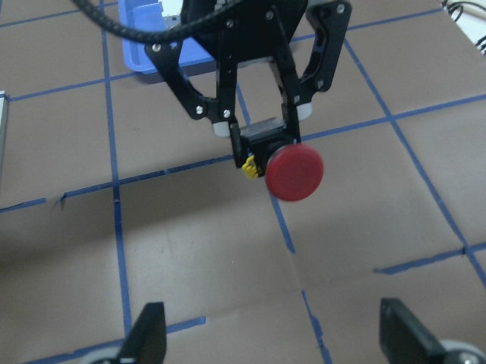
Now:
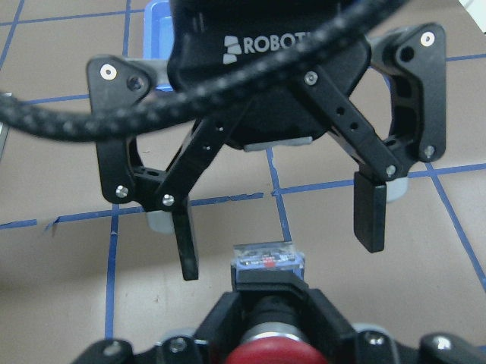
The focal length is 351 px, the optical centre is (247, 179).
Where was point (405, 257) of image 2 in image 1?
[372, 191]
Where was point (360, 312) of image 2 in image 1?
[337, 239]
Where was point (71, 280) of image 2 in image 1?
[84, 244]
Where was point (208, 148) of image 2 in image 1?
moved
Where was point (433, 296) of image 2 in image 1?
[398, 219]
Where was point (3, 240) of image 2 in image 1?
[17, 219]
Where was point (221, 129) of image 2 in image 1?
moved
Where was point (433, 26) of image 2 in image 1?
moved
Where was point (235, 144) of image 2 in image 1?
moved
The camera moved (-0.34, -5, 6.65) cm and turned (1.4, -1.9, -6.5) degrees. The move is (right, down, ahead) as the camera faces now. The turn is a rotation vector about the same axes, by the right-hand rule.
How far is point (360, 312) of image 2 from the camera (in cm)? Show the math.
Match in image 1: (337, 239)
Lens distortion: small
Corrected for the turn = (337, 239) rotated by (-1.4, 1.9, 6.5) degrees = (342, 259)
Parallax in y = 259 - 312 = -53 px
Pixels from centre = 259 - 179 = 80 px
Depth = (focal length · move down - pixels from centre · move ahead) / parallax = (351 · (-5) - 80 · 6.65) / (-53) = (-1755 - 532) / (-53) = -2287 / (-53) = 43.2 cm
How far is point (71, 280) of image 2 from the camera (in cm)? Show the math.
Match in image 1: (84, 244)
Lens distortion: small
Corrected for the turn = (84, 244) rotated by (-1.4, 1.9, 6.5) degrees = (91, 234)
Parallax in y = 234 - 280 = -46 px
Pixels from centre = 234 - 179 = 55 px
Depth = (focal length · move down - pixels from centre · move ahead) / parallax = (351 · (-5) - 55 · 6.65) / (-46) = (-1755 - 365.75) / (-46) = -2120.75 / (-46) = 46.1 cm
